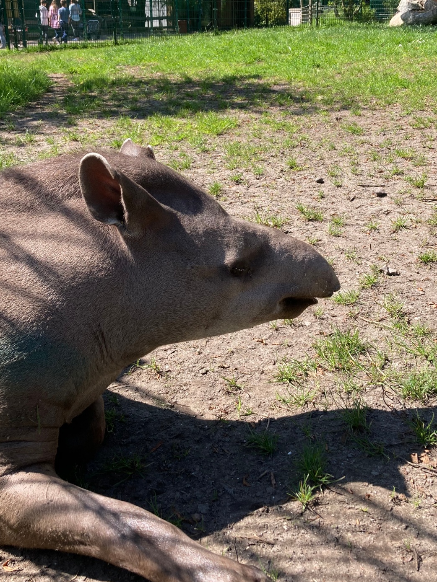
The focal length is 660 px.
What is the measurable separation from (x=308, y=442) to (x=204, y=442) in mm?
488

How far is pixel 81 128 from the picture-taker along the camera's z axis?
8.99 metres

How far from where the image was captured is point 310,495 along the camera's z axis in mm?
2731

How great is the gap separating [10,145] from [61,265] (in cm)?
607

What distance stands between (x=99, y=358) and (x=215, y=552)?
863 millimetres

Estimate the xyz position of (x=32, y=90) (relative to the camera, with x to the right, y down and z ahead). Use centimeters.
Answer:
(-327, -354, 1151)

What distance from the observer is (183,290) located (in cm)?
284

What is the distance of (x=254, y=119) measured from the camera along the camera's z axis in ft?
30.3

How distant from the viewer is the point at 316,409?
3.36 meters

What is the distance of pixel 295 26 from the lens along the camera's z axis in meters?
22.8

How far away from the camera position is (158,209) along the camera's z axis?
2770 millimetres

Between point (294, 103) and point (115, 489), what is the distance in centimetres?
840

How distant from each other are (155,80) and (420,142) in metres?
6.58

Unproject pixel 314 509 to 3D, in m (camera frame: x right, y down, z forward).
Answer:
(0.39, 0.88, 2.68)

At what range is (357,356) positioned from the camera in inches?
148

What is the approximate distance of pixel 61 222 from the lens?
2770mm

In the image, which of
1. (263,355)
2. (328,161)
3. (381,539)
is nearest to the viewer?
(381,539)

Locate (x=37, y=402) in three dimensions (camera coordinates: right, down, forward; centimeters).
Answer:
(-67, 41, 250)

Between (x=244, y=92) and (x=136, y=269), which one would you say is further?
(x=244, y=92)

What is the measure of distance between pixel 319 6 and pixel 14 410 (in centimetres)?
2657

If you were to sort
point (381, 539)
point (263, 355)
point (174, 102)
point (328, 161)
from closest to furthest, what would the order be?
point (381, 539) → point (263, 355) → point (328, 161) → point (174, 102)

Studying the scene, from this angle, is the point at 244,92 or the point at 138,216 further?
the point at 244,92

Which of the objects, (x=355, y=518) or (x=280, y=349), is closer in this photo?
(x=355, y=518)
